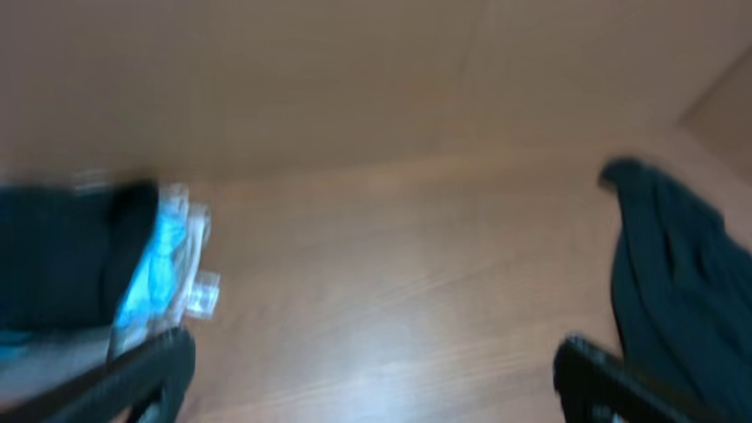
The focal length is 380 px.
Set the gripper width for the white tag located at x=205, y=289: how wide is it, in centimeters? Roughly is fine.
4 cm
